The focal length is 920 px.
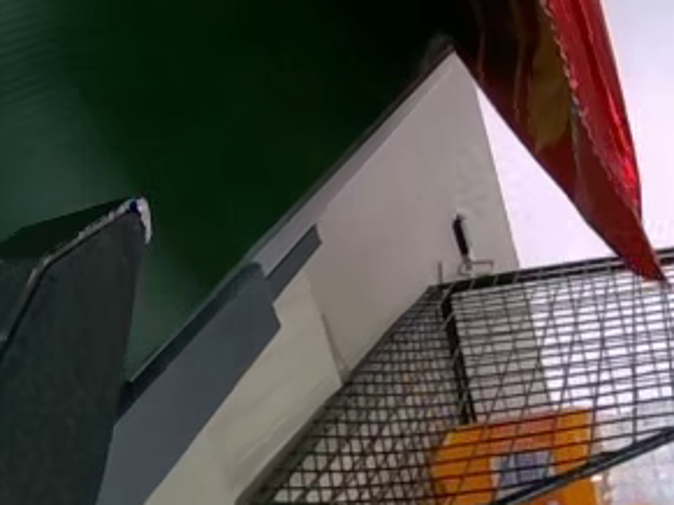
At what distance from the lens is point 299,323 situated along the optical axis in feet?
1.300

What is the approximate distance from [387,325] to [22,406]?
0.419m

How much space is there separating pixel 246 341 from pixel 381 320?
1.131 feet

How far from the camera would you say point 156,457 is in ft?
0.386

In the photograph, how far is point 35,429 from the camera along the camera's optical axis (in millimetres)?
73

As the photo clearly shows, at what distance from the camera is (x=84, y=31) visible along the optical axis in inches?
4.91

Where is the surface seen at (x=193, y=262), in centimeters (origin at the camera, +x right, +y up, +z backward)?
(-2.1, -0.1, -13.6)

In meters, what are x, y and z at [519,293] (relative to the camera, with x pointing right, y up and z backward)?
(0.109, -0.024, -0.541)

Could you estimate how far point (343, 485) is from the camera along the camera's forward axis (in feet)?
1.166

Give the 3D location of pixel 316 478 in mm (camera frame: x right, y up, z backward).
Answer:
(-8, -87, -359)

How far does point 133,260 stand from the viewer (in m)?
0.097

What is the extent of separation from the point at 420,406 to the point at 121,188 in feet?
1.077

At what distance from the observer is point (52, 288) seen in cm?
7.7

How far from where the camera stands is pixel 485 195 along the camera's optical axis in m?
0.743

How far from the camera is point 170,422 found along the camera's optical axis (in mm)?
120
